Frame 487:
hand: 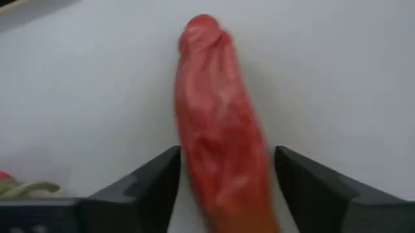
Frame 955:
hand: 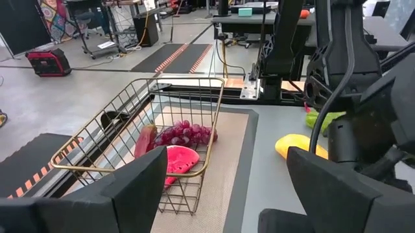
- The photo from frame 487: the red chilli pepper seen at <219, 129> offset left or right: 0.6 cm to the left.
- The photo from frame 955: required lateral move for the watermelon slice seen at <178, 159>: Left.
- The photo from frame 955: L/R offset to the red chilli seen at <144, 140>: 14.8 cm to the left.
